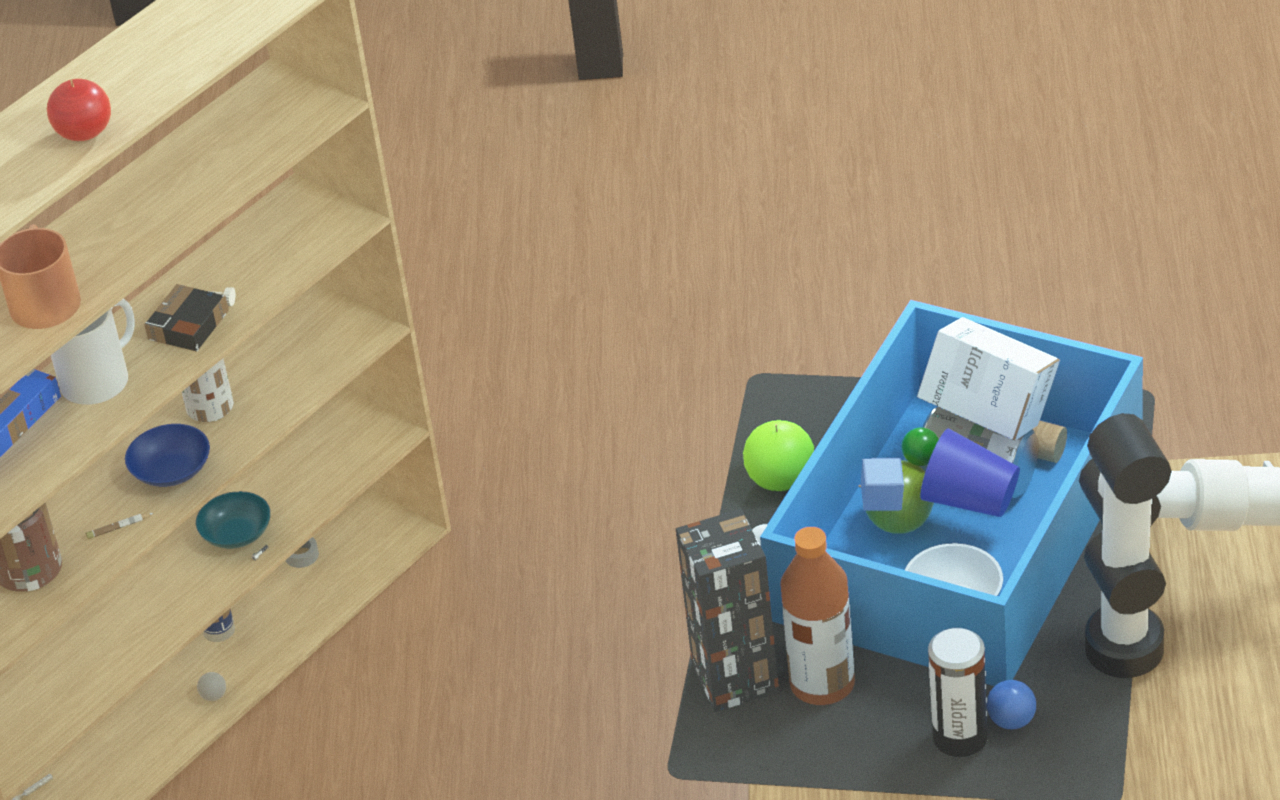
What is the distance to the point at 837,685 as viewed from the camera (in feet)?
11.131

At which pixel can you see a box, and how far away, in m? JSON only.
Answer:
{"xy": [728, 609], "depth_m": 3.324}

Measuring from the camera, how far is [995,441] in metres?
3.552

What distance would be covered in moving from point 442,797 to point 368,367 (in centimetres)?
63.3

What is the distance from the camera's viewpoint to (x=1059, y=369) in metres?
3.611

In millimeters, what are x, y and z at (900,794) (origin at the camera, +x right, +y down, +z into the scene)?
(250, 379, 3313)

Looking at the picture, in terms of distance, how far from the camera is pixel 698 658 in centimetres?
341.6

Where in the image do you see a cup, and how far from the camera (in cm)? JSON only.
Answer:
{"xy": [968, 476], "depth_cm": 346.6}

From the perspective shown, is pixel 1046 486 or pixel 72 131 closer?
pixel 1046 486

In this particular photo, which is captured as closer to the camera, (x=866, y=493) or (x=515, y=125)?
(x=866, y=493)

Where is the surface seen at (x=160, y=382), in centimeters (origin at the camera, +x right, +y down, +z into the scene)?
(-60.6, -2.2, 435.7)

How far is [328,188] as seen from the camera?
461.2 cm

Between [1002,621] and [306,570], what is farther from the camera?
[306,570]

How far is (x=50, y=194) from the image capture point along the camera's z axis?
4.031 meters

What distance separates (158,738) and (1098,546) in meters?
1.779

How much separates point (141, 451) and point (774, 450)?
1.232m

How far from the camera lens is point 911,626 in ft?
11.160

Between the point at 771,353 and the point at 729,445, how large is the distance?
0.206 m

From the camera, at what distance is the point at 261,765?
4656 millimetres
